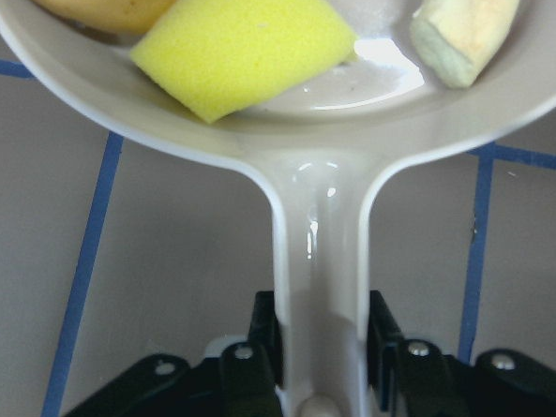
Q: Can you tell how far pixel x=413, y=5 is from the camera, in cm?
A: 18.2 cm
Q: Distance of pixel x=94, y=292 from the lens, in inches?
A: 10.4 in
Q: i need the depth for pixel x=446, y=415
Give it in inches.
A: 3.3 in
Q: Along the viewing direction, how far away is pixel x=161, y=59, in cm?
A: 17.3 cm
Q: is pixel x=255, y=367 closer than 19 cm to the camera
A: yes
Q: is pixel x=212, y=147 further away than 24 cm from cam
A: no
